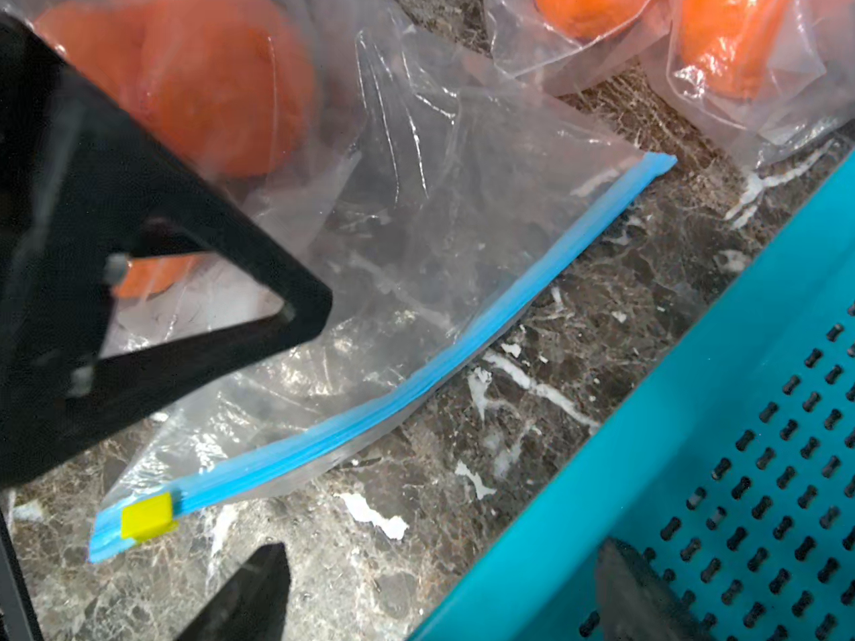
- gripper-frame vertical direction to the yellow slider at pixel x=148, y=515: Down
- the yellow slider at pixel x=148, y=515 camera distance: 13.6 cm
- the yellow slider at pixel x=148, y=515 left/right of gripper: Left
